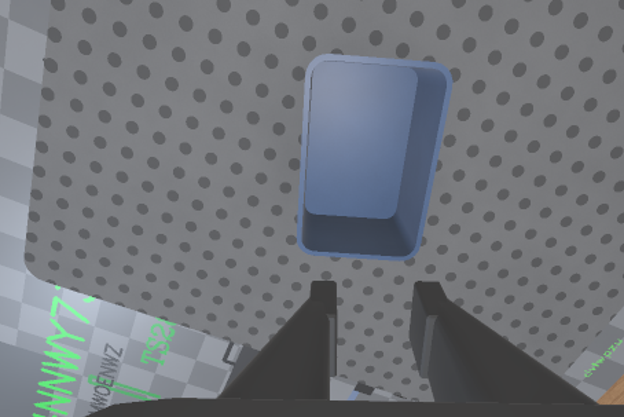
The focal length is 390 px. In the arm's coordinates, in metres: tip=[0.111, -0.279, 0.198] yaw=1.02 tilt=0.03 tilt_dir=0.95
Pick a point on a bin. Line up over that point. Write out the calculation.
Bin: pixel (369, 154)
Spot straight below the gripper: (340, 164)
Error right in the picture ≈ 0.016 m
Error up in the picture ≈ 0.005 m
Picture right, in the arm's axes = (cos(yaw), sin(yaw)) = (cos(1.02), sin(1.02)) = (0.523, 0.852)
Picture up, in the arm's axes = (-sin(yaw), cos(yaw)) = (-0.852, 0.523)
Move = error right * picture right + error up * picture up = 0.016 * (0.523, 0.852) + 0.005 * (-0.852, 0.523) = (0.004, 0.016) m
Goal = tip + move = (0.111, -0.279) + (0.004, 0.016) = (0.115, -0.263) m
Distance to move = sqrt(0.004^2 + 0.016^2) = 0.016 m
Already lined up (within 0.02 m)? 0.016 < 0.02, so yes
